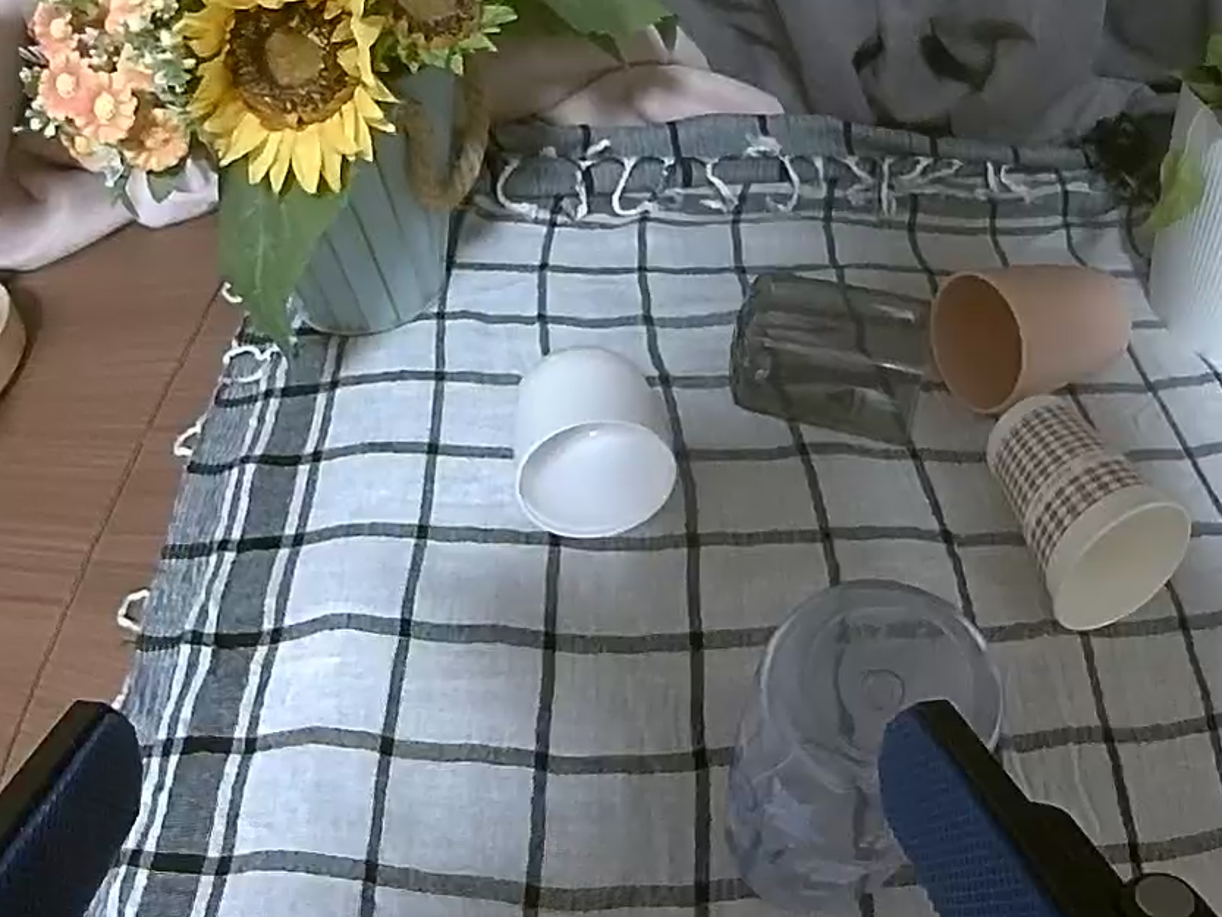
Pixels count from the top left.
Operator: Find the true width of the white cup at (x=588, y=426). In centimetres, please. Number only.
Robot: 6
